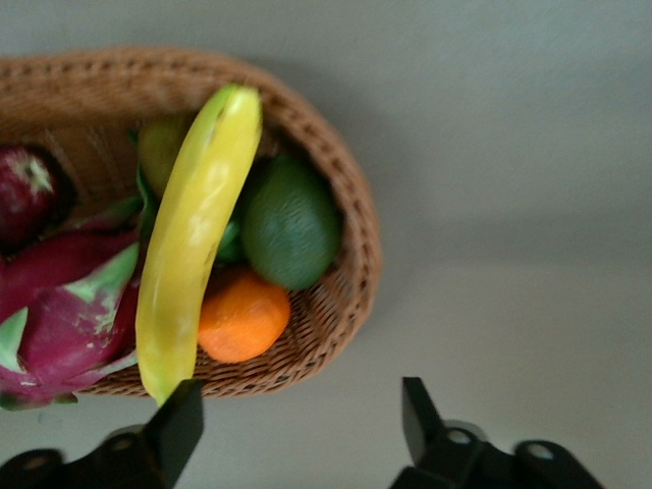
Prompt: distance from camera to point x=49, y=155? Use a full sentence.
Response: In camera coordinates, point x=49, y=155 has a depth of 28.7 centimeters.

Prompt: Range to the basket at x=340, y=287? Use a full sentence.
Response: The camera sees the basket at x=340, y=287 at a depth of 27.6 centimeters.

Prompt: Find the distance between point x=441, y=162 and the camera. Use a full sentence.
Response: The camera is separated from point x=441, y=162 by 29.1 centimeters.

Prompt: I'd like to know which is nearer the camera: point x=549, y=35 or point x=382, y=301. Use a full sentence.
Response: Measured from the camera, the closer of point x=549, y=35 and point x=382, y=301 is point x=549, y=35.

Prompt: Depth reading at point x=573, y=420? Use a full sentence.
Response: In camera coordinates, point x=573, y=420 has a depth of 38.1 centimeters.

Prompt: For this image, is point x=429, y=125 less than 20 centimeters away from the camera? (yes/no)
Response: No.

